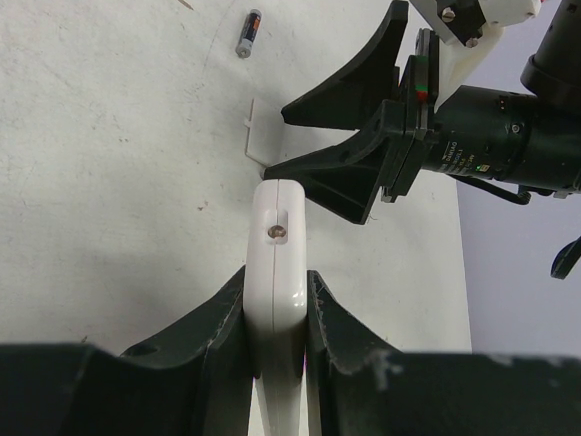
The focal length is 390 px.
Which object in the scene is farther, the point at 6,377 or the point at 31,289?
the point at 31,289

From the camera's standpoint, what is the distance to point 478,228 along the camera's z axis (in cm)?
81.0

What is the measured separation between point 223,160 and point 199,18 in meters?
0.10

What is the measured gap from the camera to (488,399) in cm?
3.3

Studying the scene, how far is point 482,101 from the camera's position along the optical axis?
0.23 m

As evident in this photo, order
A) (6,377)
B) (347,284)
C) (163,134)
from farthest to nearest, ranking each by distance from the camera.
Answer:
(347,284), (163,134), (6,377)

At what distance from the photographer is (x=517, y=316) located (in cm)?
74.4

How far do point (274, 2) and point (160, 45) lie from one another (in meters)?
0.15

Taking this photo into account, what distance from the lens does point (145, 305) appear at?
0.20 m

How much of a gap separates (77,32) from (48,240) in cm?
10.2

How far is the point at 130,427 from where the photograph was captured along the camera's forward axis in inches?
1.60

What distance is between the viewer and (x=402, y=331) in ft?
1.58

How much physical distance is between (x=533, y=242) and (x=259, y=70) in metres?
0.68

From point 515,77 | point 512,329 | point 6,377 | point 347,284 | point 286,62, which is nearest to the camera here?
point 6,377

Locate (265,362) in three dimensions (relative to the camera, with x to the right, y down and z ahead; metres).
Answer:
(-0.007, 0.041, 0.110)

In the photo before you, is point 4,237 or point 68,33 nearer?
point 4,237

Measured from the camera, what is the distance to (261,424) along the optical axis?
0.851ft

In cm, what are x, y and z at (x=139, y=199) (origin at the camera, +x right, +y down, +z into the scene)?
(-7.9, -1.0, 20.7)

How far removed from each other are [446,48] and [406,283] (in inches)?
14.45

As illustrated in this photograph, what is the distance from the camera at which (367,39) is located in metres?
0.51

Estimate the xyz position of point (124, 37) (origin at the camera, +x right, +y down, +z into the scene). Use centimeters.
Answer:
(-8.9, -9.7, 21.3)

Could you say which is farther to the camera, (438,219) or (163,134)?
(438,219)

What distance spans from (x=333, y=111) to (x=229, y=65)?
84 mm
